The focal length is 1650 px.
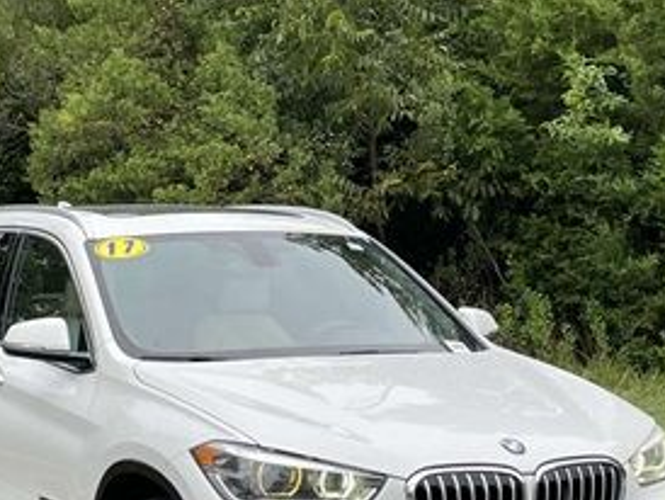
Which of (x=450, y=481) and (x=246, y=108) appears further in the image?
(x=246, y=108)

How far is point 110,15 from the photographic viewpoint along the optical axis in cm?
1348

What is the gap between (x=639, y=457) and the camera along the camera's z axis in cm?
575

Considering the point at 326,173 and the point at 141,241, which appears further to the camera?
the point at 326,173

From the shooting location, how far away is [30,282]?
7.05m

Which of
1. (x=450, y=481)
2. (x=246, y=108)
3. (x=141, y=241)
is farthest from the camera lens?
(x=246, y=108)

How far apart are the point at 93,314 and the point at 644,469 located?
2160 mm

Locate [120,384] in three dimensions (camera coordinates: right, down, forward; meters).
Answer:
(-0.77, 0.49, 5.99)

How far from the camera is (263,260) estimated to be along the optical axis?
6976 millimetres

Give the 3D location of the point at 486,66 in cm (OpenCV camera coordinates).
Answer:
(134, -160, 1439)

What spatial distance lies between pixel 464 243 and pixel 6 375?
28.6 feet

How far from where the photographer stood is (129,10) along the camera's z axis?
527 inches

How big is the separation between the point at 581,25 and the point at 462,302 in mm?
2691

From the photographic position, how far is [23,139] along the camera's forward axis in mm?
15038

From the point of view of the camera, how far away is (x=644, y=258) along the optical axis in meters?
13.9

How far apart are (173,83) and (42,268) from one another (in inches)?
264

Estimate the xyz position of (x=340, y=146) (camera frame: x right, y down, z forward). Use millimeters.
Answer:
(69, -852, 13611)

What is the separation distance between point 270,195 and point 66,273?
6.40m

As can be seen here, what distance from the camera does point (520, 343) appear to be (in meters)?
14.3

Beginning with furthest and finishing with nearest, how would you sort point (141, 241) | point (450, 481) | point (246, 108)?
1. point (246, 108)
2. point (141, 241)
3. point (450, 481)

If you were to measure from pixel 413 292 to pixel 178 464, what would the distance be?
2.03m

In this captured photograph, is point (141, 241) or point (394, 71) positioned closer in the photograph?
point (141, 241)

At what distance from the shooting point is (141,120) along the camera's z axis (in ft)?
43.2
